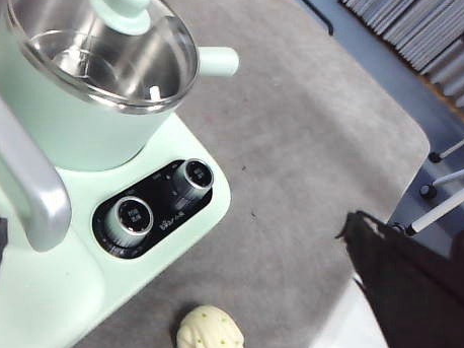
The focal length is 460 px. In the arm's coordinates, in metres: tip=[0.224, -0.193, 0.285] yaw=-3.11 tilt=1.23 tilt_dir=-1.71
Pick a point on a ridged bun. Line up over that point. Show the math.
Ridged bun: at (210, 335)
Where the gripper would land: below the picture
Gap right in the picture ≈ 0.139 m
Gap up in the picture ≈ 0.087 m
Picture right, in the arm's axes = (cos(yaw), sin(yaw)) = (cos(-3.11), sin(-3.11)) = (-1.000, -0.032)
Picture up, in the arm's axes = (-sin(yaw), cos(yaw)) = (0.032, -1.000)
Move = gap right · picture right + gap up · picture up = 0.139 · (-1.000, -0.032) + 0.087 · (0.032, -1.000) = (-0.136, -0.091) m
Goal = tip + move = (0.224, -0.193) + (-0.136, -0.091) = (0.088, -0.284) m
Distance to move = √((-0.136)² + (-0.091)²) = 0.164 m
Lined up already (within 0.02 m)? 0.164 ≥ 0.02, so no
